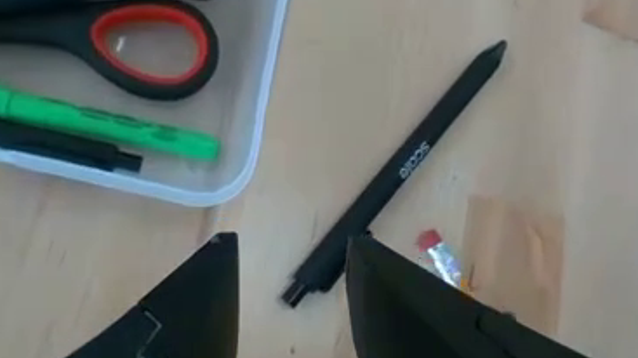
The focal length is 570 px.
### To push the green pen at pixel [40, 112] off the farther of the photo's left and right edges, which side of it do I poke, right or left?
Left.

### To slide the green pen at pixel [40, 112] away from the centre of the photo, which side of it should you push on, right or left?
Right.

